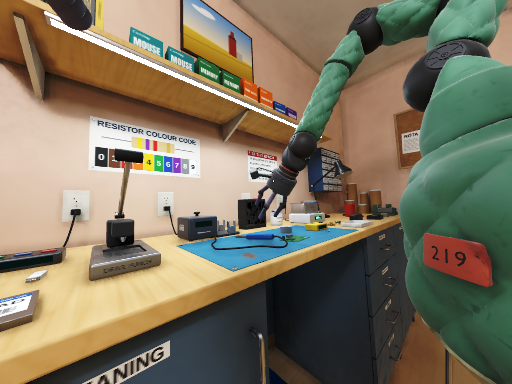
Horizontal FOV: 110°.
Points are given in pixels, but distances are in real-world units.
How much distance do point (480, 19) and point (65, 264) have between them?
97.7 cm

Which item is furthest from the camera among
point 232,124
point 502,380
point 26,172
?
point 232,124

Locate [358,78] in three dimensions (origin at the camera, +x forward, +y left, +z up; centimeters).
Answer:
(213.9, -122.1, 135.2)

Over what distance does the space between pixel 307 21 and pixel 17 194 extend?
2.014 metres

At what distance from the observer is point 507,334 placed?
0.154 metres

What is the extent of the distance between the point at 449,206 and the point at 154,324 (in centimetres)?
39.3

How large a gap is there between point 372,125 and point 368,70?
0.600 m

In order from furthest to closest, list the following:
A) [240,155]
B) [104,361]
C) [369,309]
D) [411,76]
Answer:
[240,155] → [369,309] → [411,76] → [104,361]

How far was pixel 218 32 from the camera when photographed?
1.154 meters

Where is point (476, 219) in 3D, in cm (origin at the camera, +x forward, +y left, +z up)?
(17.4, -21.3, -2.7)

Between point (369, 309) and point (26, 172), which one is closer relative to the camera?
point (26, 172)

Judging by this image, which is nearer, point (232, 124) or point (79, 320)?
point (79, 320)

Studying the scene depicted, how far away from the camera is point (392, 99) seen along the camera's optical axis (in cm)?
195.5

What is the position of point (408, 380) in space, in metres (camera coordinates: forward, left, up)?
(0.979, -0.832, -1.028)

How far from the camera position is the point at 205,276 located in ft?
1.083

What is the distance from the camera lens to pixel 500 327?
15.9cm

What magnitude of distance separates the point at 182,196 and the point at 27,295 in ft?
2.262

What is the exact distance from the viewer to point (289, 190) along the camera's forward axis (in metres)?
0.541

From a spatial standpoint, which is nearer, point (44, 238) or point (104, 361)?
point (104, 361)

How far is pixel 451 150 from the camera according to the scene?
240 mm

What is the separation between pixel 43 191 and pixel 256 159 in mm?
1033

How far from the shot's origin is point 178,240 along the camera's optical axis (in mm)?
706

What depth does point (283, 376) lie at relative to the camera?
103.0cm
